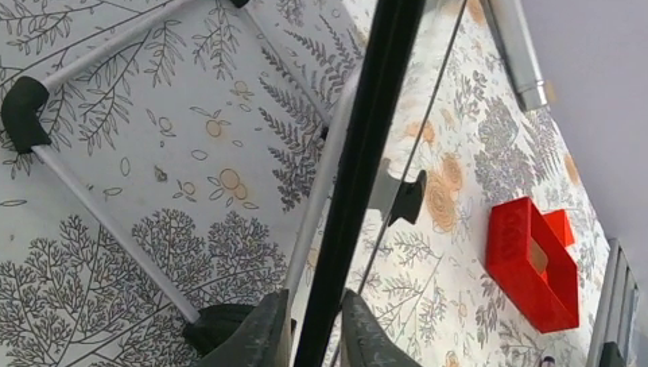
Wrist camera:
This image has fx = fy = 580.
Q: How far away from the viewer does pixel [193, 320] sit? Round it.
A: About 9 in
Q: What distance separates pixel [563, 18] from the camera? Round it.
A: About 28 in
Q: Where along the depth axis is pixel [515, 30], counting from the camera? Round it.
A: About 24 in
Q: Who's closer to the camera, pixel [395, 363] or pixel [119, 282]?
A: Pixel [395, 363]
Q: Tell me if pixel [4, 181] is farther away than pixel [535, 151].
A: No
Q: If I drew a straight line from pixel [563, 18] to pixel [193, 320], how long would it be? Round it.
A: About 25 in
